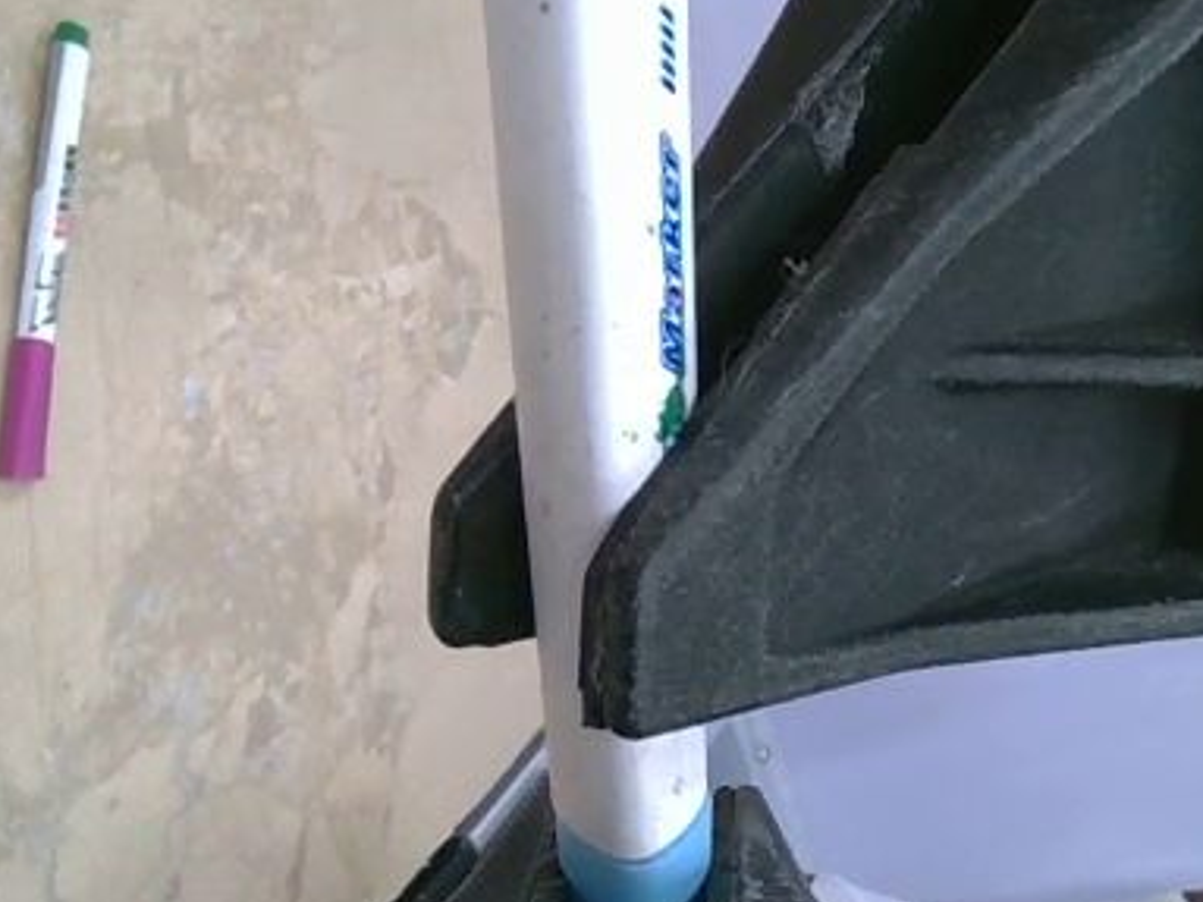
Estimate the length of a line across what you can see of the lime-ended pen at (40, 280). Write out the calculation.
Actual size ≈ 13.9 cm
Edge pixels: (18, 480), (69, 24)
Apparent size = √((69 - 18)² + (480 - 24)²) = 459 px
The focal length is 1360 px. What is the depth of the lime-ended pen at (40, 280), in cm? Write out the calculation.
Distance from the camera = focal length × actual size / apparent size = 1360 × 13.9 / 459 = 41.2 cm
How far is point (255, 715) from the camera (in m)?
0.47
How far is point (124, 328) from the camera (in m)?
0.42
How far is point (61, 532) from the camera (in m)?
0.40
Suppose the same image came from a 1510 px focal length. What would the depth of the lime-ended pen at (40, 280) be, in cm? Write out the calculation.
Distance from the camera = focal length × actual size / apparent size = 1510 × 13.9 / 459 = 45.7 cm
